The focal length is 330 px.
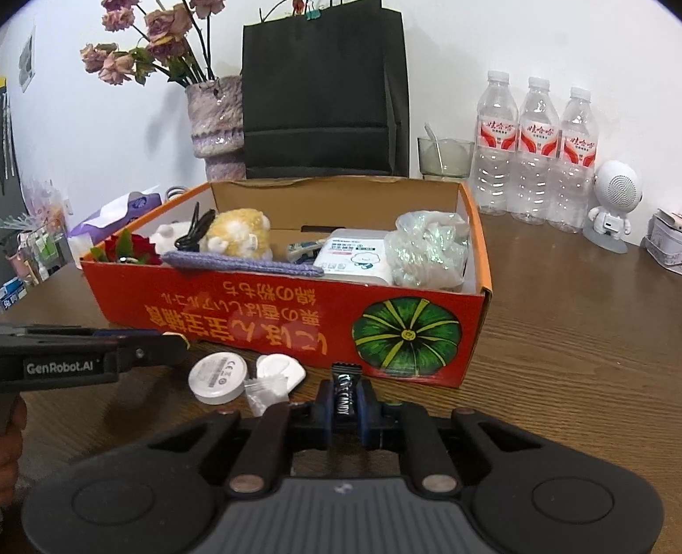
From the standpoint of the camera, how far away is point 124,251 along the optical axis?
0.225 metres

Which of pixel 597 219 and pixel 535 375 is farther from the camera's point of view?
pixel 597 219

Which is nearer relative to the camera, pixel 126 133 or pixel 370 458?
pixel 370 458

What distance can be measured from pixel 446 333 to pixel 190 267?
0.151 m

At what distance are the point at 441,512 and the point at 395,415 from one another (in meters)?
0.051

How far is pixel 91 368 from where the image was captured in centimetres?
11.1

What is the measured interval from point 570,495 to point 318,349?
0.544 feet

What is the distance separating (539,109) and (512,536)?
50.3 cm

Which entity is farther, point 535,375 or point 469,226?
point 469,226

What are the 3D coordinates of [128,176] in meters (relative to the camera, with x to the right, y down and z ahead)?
(-0.691, -0.347, 0.873)

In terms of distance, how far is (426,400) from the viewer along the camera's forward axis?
0.588ft

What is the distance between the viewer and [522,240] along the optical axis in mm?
384

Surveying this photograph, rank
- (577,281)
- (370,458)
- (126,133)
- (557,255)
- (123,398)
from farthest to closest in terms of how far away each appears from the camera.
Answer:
(126,133) > (557,255) > (577,281) > (123,398) > (370,458)

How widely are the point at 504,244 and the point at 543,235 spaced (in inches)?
3.60

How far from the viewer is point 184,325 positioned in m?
0.224

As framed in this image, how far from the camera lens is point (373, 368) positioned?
7.55 inches

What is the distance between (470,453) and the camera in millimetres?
67

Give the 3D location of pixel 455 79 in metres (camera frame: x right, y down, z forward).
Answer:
(0.178, -0.317, 0.427)

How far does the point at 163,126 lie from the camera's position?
71.7cm

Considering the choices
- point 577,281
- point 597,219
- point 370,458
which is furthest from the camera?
point 597,219

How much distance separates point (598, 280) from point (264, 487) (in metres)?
0.398

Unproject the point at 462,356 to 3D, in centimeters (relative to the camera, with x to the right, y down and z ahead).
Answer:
(6.7, 4.3, 16.8)

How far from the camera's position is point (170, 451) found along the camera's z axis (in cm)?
6.4
